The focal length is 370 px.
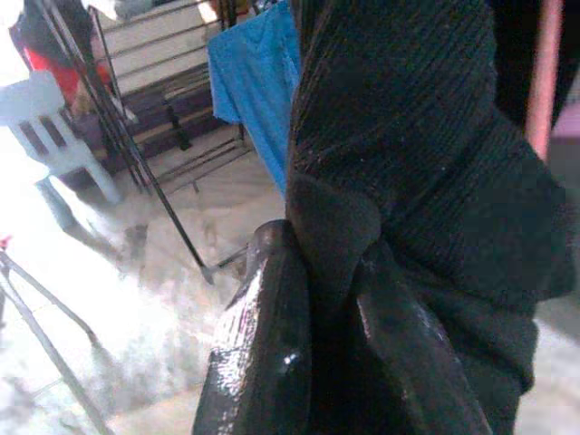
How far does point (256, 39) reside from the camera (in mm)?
747

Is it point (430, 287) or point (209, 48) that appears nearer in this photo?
point (430, 287)

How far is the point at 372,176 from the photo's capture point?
7.7cm

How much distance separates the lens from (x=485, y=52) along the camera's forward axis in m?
0.073

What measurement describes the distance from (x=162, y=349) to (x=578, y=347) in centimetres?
105.4

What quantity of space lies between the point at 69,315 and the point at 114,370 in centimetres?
21.2

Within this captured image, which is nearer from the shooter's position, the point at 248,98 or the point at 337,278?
the point at 337,278

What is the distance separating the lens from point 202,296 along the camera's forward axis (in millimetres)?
1150

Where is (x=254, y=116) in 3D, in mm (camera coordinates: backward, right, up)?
(-829, -85, 229)

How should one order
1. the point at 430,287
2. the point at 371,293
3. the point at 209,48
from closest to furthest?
the point at 371,293, the point at 430,287, the point at 209,48

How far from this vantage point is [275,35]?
73.9cm

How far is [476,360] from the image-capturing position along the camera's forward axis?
91 millimetres

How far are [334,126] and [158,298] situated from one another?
1229 millimetres

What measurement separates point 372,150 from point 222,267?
1176 millimetres

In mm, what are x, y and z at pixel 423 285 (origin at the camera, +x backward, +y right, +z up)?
(-87, 32, -17)

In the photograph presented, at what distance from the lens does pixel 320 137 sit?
78 mm

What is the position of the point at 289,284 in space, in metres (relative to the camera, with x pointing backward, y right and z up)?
(-0.062, 0.000, -0.011)

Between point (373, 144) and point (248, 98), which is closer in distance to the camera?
point (373, 144)

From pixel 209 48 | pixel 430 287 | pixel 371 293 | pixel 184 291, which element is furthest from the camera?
pixel 184 291

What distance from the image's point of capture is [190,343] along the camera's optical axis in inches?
40.63

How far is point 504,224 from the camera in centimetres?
9.0

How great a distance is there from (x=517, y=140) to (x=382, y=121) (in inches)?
1.44
